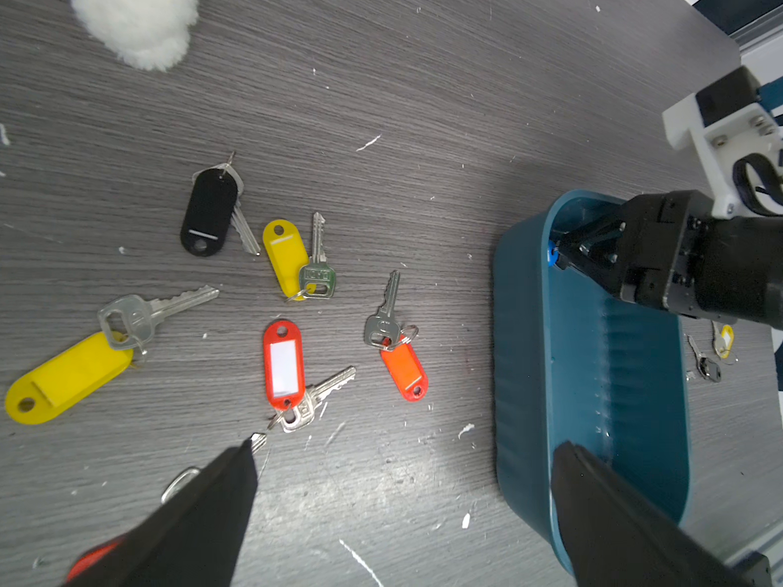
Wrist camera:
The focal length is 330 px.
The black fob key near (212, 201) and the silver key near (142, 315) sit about 67 millimetres from each other.
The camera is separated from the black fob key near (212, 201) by 190 millimetres.
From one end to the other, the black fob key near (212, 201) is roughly 50 millimetres.
